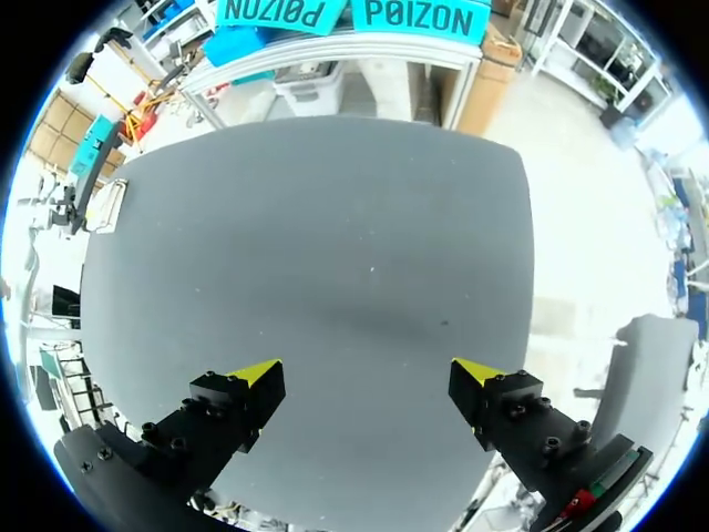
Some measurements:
Relative to the camera, pixel (359,283) sits at a depth of twenty-seven centimetres.
The vector from pixel (217,135) to pixel (311,225) has a length of thirty centimetres.
From the viewpoint of this photo, pixel (311,225) is twenty-eight centimetres away.
The z-distance from the camera to pixel (334,178) is twenty-nine centimetres.
Pixel (381,74) sits seventy-three centimetres from the camera.
